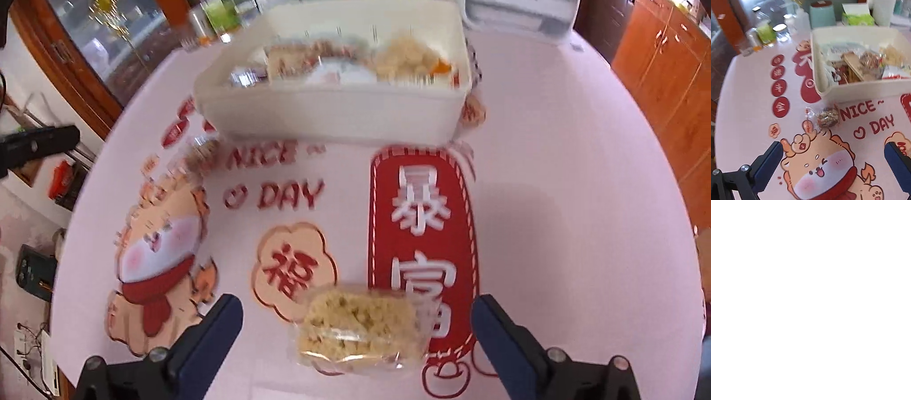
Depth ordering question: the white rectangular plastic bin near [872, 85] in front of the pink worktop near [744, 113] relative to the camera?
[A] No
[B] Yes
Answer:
[B]
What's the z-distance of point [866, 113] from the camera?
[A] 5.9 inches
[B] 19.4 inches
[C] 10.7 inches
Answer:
[C]
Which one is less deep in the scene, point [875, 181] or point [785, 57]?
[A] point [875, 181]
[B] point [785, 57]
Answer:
[A]
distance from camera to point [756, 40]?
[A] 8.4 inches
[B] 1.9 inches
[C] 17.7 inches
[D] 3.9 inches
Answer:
[C]
